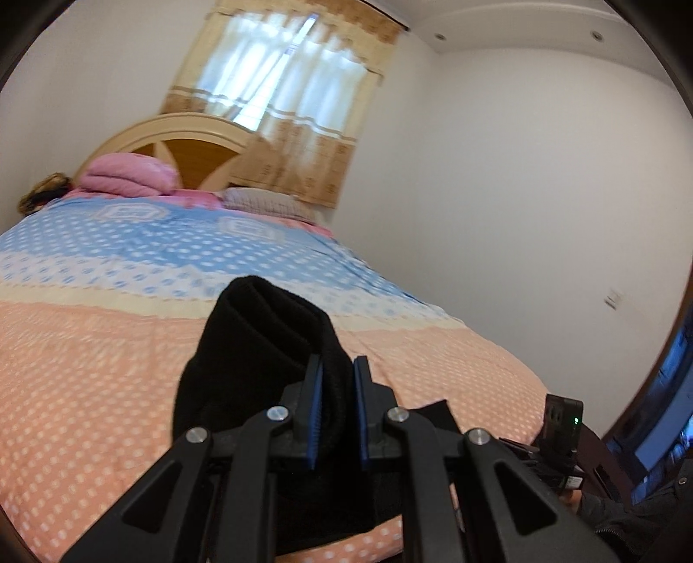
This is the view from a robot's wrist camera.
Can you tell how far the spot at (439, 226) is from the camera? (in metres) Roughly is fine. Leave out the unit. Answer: 1.8
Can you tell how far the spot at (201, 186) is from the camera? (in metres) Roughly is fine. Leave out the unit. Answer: 1.6
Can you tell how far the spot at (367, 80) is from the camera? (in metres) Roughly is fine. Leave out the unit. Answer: 1.7
